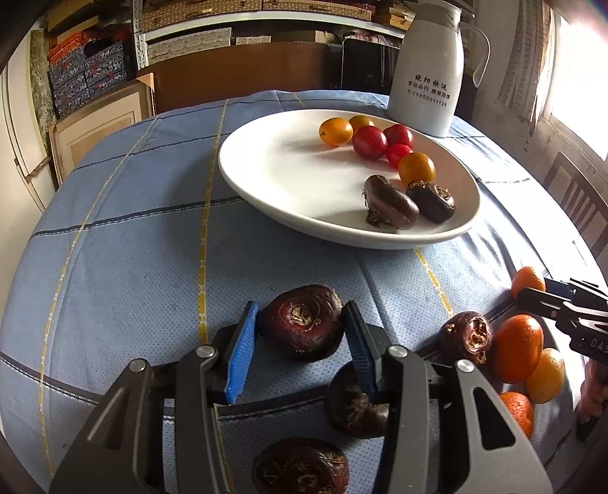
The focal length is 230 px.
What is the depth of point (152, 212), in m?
0.18
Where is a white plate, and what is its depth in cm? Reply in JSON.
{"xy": [275, 162], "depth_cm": 22.6}
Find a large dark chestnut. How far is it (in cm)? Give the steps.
Position in the image: (300, 321)
Opposite edges: (281, 293), (333, 352)
Apparent size = sqrt((333 - 281)^2 + (352 - 293)^2) = 79 px
Real size: about 3.8 cm
Distance = focal length * real size / apparent size = 230 * 3.8 / 79 = 11.1 cm
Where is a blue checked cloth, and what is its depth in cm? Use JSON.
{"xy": [144, 254], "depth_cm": 15.4}
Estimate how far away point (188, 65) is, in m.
0.70
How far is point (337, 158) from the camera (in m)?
0.24
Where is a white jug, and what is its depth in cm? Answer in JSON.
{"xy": [427, 79], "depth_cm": 28.2}
